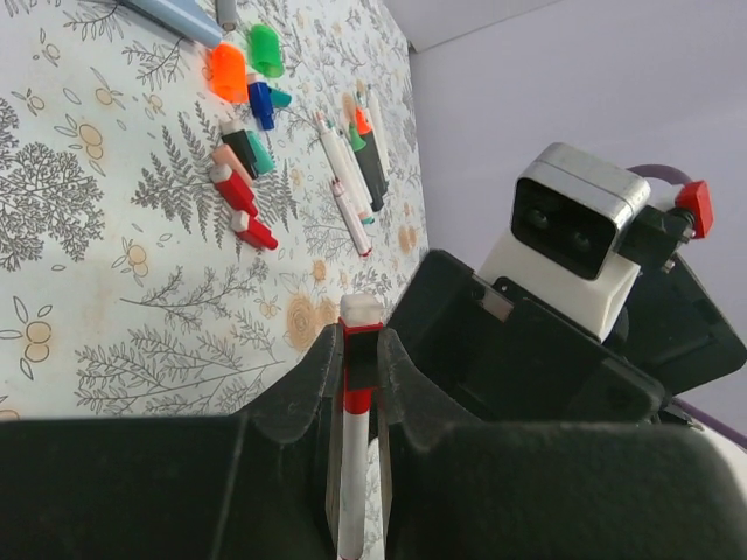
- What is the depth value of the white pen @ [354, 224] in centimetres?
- 45.6cm.
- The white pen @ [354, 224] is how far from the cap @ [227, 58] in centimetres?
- 19.8cm.
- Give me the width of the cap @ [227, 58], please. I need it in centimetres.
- 2.2cm.
